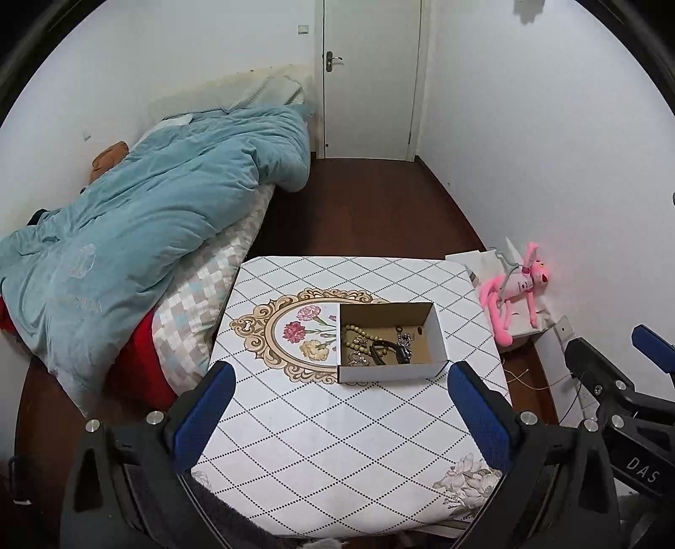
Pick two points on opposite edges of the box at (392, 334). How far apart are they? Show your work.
Physical size ~ 13.9 cm
Endpoints: (392, 302), (393, 380)
Apparent size = sqrt((393 - 392)**2 + (380 - 302)**2) = 78 px
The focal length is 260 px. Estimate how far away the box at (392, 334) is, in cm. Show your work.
Distance = focal length * physical size / apparent size = 260 * 13.9 / 78 = 46.3 cm
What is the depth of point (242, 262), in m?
0.672
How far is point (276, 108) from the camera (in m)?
1.406
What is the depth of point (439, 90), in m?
1.427
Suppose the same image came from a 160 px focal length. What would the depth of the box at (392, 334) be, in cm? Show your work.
Distance = focal length * physical size / apparent size = 160 * 13.9 / 78 = 28.5 cm
